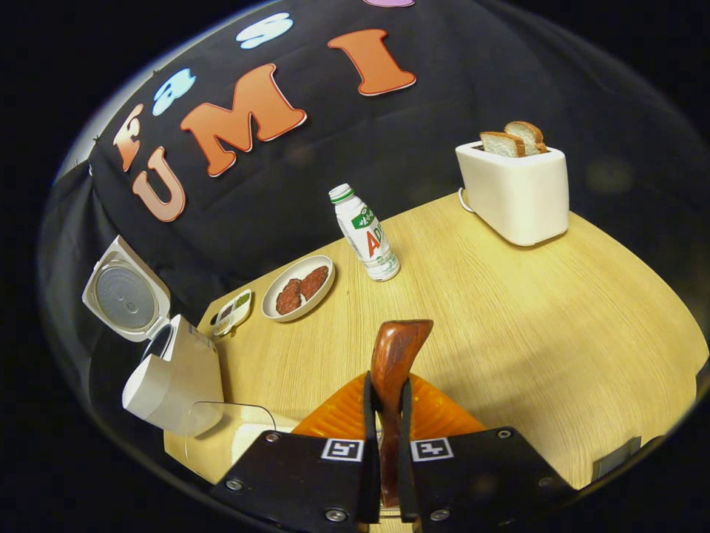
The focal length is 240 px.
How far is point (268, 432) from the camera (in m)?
0.062
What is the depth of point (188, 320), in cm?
88.4
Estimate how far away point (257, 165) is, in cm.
52.6
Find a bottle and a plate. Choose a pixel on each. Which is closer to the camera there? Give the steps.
Bottle: at (362, 228), depth ≈ 35.7 cm
Plate: at (309, 263), depth ≈ 58.3 cm
Compare the depths: 35.7 < 58.3
Closer to the camera: bottle
